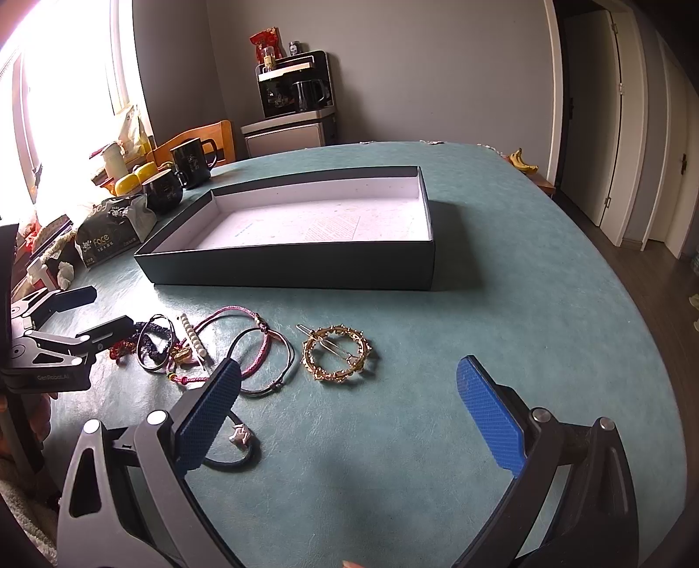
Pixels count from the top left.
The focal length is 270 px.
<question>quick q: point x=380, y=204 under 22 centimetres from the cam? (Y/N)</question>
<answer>N</answer>
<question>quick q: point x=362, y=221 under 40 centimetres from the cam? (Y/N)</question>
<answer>Y</answer>
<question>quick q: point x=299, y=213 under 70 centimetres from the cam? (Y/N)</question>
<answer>Y</answer>
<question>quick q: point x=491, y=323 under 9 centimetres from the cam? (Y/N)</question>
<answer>N</answer>
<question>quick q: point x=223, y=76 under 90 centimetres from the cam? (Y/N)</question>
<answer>N</answer>
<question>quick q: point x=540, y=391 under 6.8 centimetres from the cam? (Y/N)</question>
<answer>N</answer>
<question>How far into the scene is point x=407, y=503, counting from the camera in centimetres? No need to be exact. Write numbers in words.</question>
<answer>Nine centimetres</answer>
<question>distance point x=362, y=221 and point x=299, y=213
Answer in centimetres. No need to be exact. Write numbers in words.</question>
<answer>Eight centimetres</answer>
